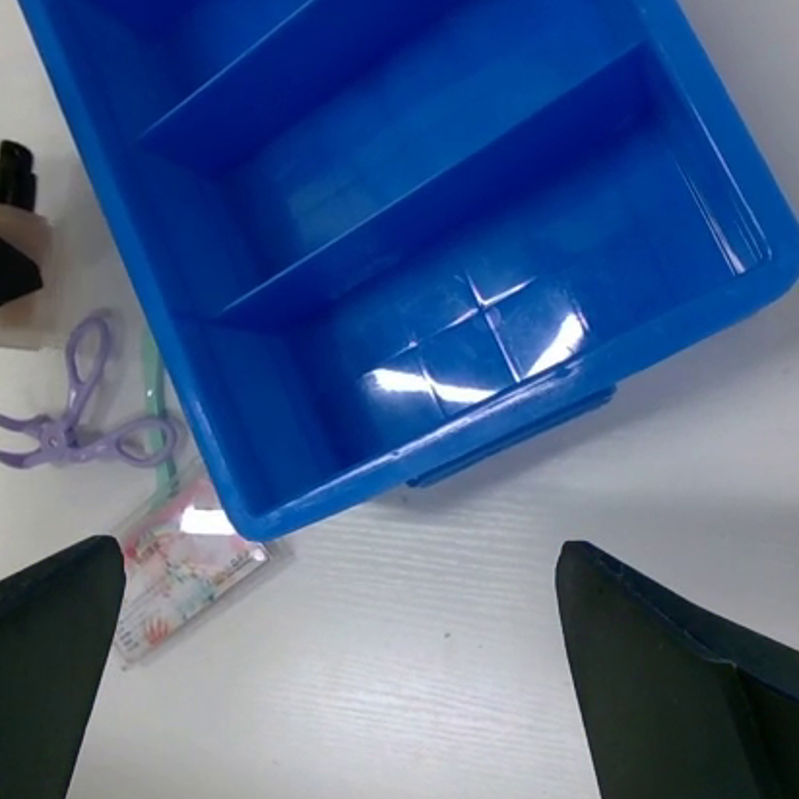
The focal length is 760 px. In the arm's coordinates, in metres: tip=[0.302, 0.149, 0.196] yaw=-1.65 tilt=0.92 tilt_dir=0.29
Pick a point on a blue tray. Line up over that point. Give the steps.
Blue tray: pixel (412, 222)
Where the gripper would land: (546, 491)
Offset right in the image ≈ -0.042 m
Offset up in the image ≈ 0.103 m
Image right, in the arm's axes = (cos(yaw), sin(yaw)) = (cos(-1.65), sin(-1.65)) = (-0.079, -0.997)
Image up, in the arm's axes = (-sin(yaw), cos(yaw)) = (0.997, -0.079)
Move = offset right × image right + offset up × image up = -0.042 × (-0.079, -0.997) + 0.103 × (0.997, -0.079) = (0.106, 0.034) m
Target = tip + move = (0.302, 0.149) + (0.106, 0.034) = (0.408, 0.183) m
Distance to move = √(0.106² + 0.034²) = 0.111 m
Lined up before moving (within 0.02 m)? 0.111 ≥ 0.02, so no
